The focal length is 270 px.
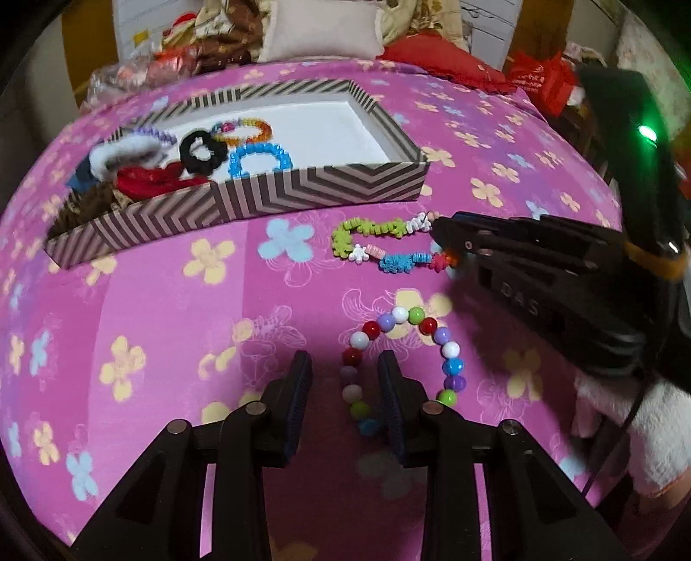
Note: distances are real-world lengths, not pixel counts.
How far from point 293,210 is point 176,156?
0.174 m

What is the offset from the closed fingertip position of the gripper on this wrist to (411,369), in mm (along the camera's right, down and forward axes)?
(34, 7, 1)

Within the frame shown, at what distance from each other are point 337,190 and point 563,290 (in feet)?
0.478

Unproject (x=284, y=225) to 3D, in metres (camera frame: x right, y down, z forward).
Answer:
(-0.042, -0.044, 0.174)

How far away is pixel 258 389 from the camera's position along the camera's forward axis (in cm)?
12.0

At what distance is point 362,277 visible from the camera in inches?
6.21

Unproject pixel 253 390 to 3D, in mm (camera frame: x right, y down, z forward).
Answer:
(-46, 50, 119)

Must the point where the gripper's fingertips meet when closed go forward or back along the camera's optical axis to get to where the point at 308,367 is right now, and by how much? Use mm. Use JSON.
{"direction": "back", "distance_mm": 19}

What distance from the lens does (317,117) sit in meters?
0.264

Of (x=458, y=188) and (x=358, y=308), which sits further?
(x=458, y=188)

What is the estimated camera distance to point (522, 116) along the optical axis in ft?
1.434

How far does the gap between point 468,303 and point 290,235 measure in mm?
123

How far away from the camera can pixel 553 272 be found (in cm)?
7.8

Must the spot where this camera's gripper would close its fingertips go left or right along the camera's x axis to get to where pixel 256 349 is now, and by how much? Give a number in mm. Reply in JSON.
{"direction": "left", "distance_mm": 46}

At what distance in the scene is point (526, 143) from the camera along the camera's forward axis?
33.0cm

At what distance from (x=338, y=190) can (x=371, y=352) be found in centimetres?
10.7

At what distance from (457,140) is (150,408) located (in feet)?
1.284

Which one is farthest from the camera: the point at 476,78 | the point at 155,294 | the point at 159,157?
the point at 476,78

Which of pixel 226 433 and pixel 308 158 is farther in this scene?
pixel 308 158

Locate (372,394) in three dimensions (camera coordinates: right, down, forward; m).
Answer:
(0.013, 0.051, 0.123)

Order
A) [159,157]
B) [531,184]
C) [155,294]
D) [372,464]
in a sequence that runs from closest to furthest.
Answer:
[372,464]
[155,294]
[159,157]
[531,184]

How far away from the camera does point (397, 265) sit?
0.522 feet

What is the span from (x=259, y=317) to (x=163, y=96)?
0.609 meters

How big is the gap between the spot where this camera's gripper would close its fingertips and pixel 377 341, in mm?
20

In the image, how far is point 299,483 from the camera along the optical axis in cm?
9.8

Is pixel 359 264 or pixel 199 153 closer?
pixel 359 264

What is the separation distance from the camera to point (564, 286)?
2.79 inches
